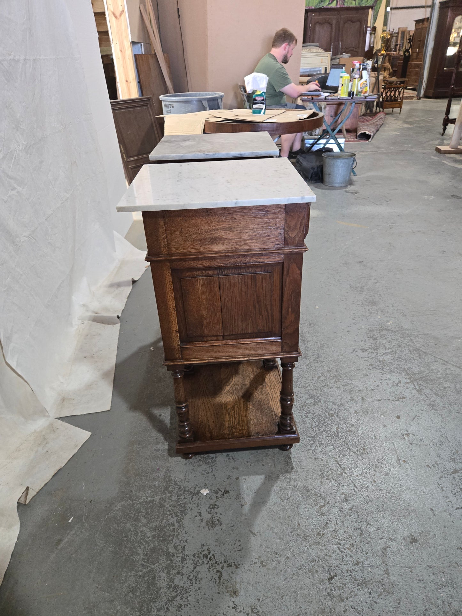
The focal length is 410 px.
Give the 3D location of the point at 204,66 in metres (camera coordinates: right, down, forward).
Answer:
(-0.33, -2.93, 4.95)

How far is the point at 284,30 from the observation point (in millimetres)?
4398

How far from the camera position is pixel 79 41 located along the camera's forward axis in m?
2.52

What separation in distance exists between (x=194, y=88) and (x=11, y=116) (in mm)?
4368

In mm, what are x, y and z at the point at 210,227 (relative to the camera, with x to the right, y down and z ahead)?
(-56, -221, 1120)

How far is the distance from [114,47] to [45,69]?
103 inches

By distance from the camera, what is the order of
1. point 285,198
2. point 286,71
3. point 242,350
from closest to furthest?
point 285,198, point 242,350, point 286,71

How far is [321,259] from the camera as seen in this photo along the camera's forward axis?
2947 millimetres

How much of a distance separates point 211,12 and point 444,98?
836 centimetres

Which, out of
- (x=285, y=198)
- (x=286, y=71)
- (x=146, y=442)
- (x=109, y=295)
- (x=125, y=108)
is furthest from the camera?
(x=286, y=71)

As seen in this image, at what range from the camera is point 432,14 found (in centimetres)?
974

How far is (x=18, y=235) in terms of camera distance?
65.2 inches

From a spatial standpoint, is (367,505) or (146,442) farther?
(146,442)

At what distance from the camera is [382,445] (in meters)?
1.55

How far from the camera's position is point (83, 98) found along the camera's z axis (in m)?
2.46

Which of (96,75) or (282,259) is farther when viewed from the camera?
(96,75)

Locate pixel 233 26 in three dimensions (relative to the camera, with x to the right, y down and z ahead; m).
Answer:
(0.03, -3.28, 4.74)

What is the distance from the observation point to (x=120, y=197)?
10.8 ft

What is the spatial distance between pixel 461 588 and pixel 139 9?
237 inches

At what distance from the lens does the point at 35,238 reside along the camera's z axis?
1804mm

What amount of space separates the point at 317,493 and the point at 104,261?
200 centimetres

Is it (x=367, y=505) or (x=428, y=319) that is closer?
(x=367, y=505)

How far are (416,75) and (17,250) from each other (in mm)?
12747
